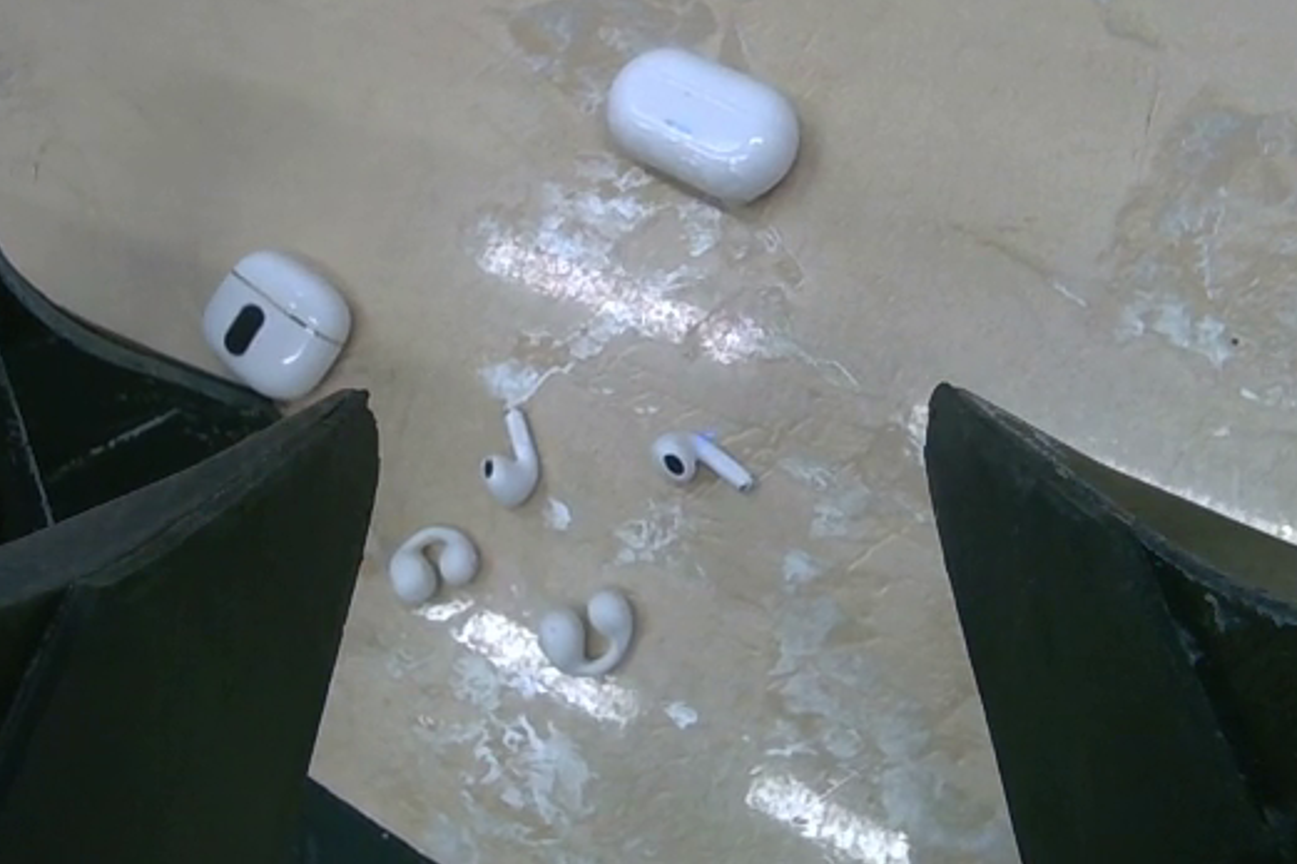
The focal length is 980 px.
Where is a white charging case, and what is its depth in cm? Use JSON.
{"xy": [275, 324], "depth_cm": 33.5}
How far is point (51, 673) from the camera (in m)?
0.069
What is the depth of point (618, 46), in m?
0.355
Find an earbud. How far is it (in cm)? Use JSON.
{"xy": [414, 576], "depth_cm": 30.5}
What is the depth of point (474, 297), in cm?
34.2
